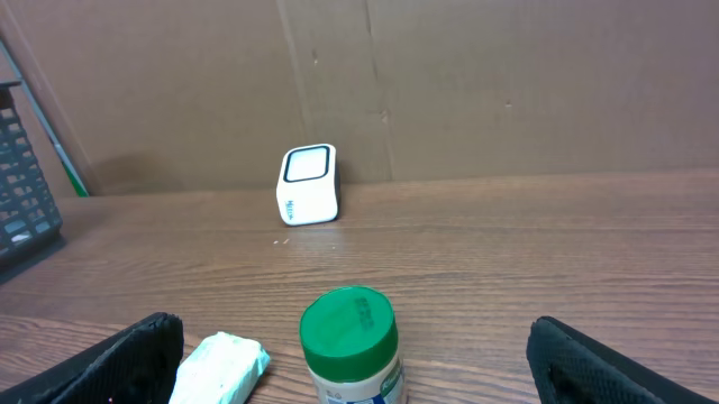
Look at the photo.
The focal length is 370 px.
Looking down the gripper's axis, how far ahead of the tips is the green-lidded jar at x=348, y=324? ~0.113 m
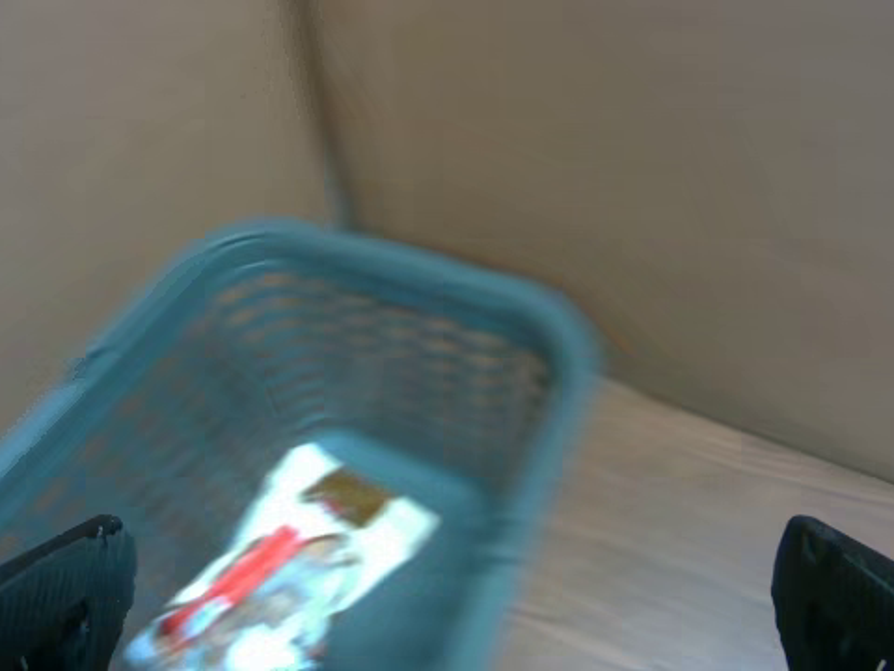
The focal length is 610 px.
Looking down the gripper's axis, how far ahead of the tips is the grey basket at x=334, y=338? ~0.386 m
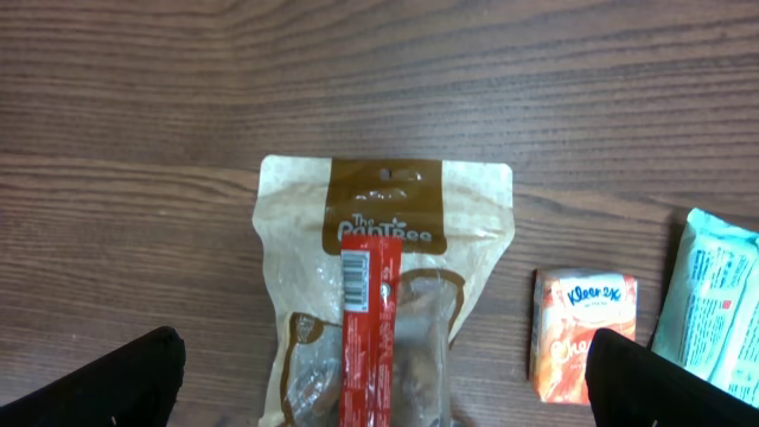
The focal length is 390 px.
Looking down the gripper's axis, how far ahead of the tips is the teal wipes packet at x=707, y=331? ~0.095 m
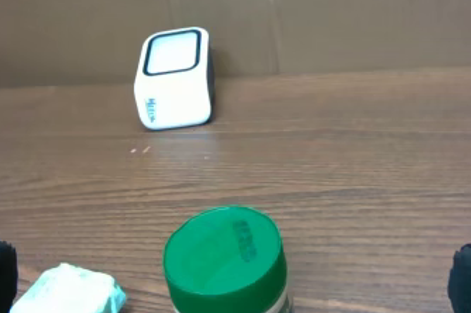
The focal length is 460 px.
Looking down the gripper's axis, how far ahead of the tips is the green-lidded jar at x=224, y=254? ~0.113 m
